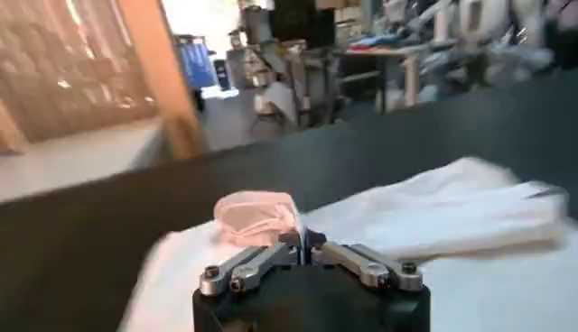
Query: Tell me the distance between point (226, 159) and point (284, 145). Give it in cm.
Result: My estimate is 12.0 centimetres.
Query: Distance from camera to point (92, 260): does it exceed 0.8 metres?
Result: no
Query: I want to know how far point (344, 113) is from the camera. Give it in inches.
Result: Close to 145.1 inches.
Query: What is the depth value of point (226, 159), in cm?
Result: I'd say 60.2 centimetres.
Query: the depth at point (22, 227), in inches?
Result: 19.1 inches, roughly.
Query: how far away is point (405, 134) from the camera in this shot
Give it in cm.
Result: 55.7 centimetres.
